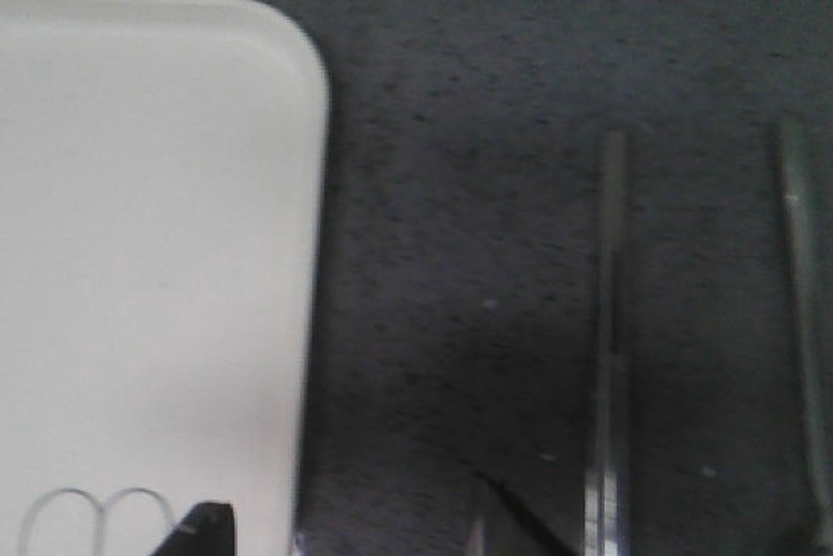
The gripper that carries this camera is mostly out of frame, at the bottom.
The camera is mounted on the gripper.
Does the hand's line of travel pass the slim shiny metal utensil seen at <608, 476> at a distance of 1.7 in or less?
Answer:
No.
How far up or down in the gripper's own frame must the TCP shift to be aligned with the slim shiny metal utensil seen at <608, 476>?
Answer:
2.1 in down.
